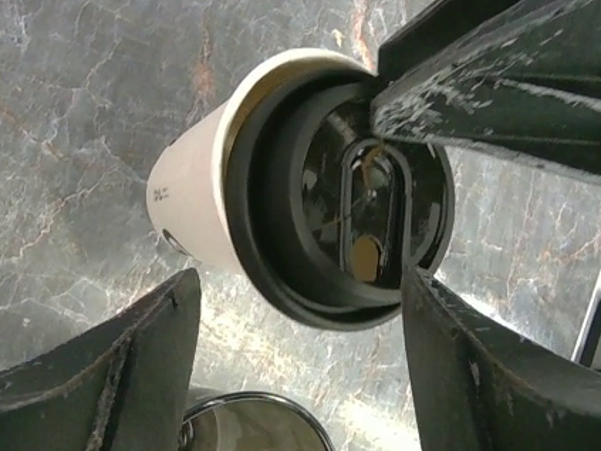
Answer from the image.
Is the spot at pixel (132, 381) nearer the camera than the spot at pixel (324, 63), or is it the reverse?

the spot at pixel (132, 381)

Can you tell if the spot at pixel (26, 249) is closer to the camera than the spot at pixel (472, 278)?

yes

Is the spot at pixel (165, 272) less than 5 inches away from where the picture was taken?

no

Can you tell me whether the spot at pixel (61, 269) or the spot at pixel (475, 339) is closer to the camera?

the spot at pixel (475, 339)

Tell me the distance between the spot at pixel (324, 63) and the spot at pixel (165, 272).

5.6 inches

